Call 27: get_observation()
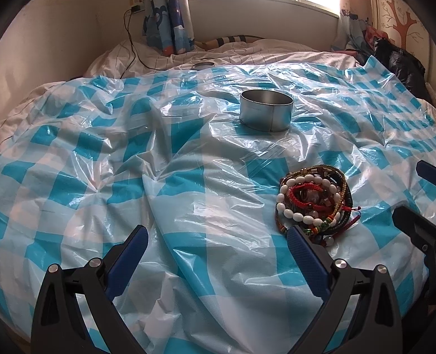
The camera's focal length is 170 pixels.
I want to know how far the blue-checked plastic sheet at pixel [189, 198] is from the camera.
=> The blue-checked plastic sheet at pixel [189, 198] lies at roughly 176 mm from the camera.
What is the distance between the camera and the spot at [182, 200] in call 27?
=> The spot at [182, 200] in call 27 is at a depth of 173 mm.
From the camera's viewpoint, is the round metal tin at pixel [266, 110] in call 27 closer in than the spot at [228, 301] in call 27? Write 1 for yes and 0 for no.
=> 0
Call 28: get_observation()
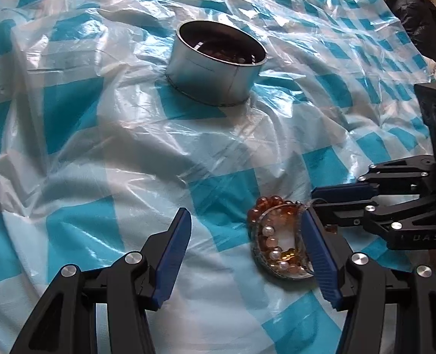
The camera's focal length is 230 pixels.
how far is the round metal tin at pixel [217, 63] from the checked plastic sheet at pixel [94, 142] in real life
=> The actual distance between the checked plastic sheet at pixel [94, 142] and the round metal tin at pixel [217, 63] is close to 118 mm.
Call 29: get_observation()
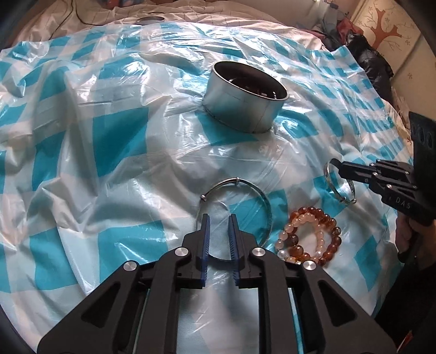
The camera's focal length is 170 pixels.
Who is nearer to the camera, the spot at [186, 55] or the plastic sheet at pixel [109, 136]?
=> Comparing the spot at [186, 55] with the plastic sheet at pixel [109, 136], the nearer to the camera is the plastic sheet at pixel [109, 136].
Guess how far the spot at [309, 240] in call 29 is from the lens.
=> The spot at [309, 240] in call 29 lies at roughly 138 mm from the camera.
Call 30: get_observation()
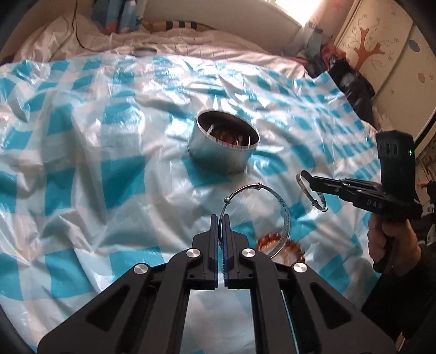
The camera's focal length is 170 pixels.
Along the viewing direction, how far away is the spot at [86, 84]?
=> In camera coordinates, the spot at [86, 84] has a depth of 261 mm.
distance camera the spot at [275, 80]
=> From where the picture was taken, the spot at [275, 80] is about 570 mm away.
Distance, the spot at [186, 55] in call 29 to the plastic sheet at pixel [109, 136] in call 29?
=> The vector from the spot at [186, 55] in call 29 to the plastic sheet at pixel [109, 136] in call 29 has a length of 194 mm.
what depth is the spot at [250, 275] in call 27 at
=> The depth of the spot at [250, 275] in call 27 is 113 mm.
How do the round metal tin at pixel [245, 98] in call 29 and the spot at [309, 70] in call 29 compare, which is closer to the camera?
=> Of the round metal tin at pixel [245, 98] in call 29 and the spot at [309, 70] in call 29, the one in front from the camera's view is the round metal tin at pixel [245, 98] in call 29.
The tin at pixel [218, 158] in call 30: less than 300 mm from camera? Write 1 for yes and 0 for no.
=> 1
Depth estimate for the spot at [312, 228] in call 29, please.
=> Looking through the camera, the spot at [312, 228] in call 29 is about 145 mm away.
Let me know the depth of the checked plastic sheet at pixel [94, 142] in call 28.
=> The range from the camera to the checked plastic sheet at pixel [94, 142] in call 28 is 153 mm.
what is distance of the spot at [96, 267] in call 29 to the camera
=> From where the picture was taken, the spot at [96, 267] in call 29 is about 82 mm away.
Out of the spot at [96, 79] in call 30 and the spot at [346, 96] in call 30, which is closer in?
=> Comparing how far the spot at [96, 79] in call 30 and the spot at [346, 96] in call 30 are from the camera, the nearer is the spot at [96, 79] in call 30.
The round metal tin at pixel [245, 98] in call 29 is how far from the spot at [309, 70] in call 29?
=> The actual distance between the spot at [309, 70] in call 29 and the round metal tin at pixel [245, 98] in call 29 is close to 398 mm.
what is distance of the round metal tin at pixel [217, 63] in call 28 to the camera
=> In camera coordinates, the round metal tin at pixel [217, 63] in call 28 has a depth of 181 mm.
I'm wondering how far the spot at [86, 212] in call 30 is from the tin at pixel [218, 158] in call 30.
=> The direct distance between the tin at pixel [218, 158] in call 30 and the spot at [86, 212] in call 30 works out to 175 mm.
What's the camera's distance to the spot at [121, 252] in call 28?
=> The distance between the lens and the spot at [121, 252] in call 28 is 129 mm.
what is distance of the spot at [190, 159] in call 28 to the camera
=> From the look of it, the spot at [190, 159] in call 28 is 172 mm from the camera.
